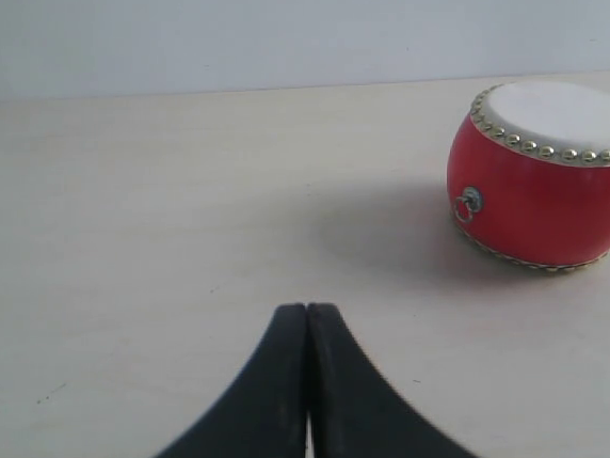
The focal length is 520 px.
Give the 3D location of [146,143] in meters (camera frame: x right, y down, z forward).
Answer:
(-0.165, -0.089, 0.545)

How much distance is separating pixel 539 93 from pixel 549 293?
145mm

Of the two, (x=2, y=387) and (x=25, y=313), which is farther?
(x=25, y=313)

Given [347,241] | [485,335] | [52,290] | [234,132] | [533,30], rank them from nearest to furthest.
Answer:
[485,335] < [52,290] < [347,241] < [234,132] < [533,30]

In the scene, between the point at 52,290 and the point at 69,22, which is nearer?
the point at 52,290

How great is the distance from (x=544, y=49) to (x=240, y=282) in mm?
536

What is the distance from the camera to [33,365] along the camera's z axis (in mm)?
326

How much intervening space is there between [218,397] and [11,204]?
28.1cm

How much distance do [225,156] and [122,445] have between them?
0.997 ft

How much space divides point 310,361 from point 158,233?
0.352 meters

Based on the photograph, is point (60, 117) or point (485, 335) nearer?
point (485, 335)

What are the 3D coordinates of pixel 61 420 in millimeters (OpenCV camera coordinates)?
(-135, 105, 298)

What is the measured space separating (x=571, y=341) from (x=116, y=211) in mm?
357

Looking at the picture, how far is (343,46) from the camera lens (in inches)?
25.15

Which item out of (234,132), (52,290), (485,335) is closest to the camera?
(485,335)

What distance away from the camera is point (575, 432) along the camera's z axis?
0.292 metres

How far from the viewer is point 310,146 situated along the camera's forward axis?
54.0 cm

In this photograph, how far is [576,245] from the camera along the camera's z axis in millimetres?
368

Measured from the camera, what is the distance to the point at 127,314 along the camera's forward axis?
35.9cm

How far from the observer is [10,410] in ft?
0.993

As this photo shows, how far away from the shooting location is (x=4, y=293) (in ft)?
1.230

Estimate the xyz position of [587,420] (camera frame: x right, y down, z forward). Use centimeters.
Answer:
(15.4, 10.4, 29.7)

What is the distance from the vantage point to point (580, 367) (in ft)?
1.064
